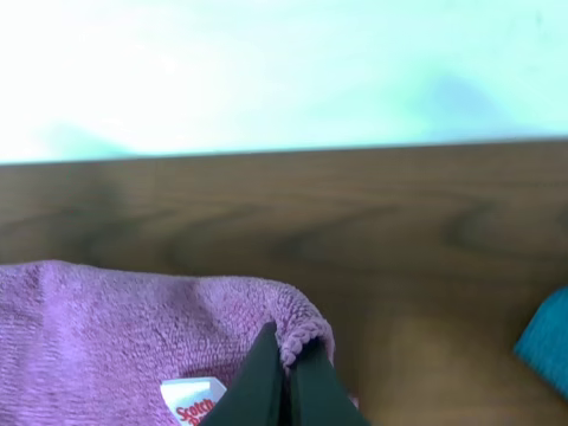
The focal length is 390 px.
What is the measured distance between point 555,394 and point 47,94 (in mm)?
496

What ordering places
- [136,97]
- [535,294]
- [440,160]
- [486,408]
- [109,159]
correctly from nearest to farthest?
1. [486,408]
2. [535,294]
3. [440,160]
4. [136,97]
5. [109,159]

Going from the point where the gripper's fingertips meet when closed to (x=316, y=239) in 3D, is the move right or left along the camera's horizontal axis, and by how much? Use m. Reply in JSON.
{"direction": "right", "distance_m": 0.027}

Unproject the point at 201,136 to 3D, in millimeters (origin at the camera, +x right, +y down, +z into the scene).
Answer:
(-86, -80, 404)

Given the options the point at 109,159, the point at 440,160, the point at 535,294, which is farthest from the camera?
the point at 109,159

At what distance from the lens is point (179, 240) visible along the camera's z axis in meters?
0.35

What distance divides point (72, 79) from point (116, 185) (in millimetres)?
109

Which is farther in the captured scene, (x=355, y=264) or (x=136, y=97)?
(x=136, y=97)

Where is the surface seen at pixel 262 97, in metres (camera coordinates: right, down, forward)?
(-0.020, -0.109, 0.362)

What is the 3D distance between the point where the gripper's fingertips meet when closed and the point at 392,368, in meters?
0.19

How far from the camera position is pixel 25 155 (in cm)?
45.9

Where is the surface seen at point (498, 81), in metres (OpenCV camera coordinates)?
(0.182, -0.111, 0.320)

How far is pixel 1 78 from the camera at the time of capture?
38.5 centimetres

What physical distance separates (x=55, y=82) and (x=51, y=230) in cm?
14.7

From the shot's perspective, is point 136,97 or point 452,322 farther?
point 136,97

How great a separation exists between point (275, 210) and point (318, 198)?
0.04m

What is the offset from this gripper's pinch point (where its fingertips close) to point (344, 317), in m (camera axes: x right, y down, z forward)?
(0.045, 0.043, 0.189)

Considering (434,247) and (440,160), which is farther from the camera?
(440,160)

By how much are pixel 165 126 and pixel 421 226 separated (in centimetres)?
27.2

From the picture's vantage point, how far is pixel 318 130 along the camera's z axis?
1.248 ft

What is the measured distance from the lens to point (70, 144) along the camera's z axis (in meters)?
0.44

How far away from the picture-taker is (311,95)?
0.35 m

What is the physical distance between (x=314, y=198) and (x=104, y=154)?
0.26m

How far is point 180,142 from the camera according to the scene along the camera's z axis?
1.358ft

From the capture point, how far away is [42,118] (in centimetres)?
41.6

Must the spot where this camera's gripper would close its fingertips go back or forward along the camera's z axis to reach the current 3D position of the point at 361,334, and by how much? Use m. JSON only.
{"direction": "forward", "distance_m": 0.181}

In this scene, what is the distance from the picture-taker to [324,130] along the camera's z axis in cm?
38.0
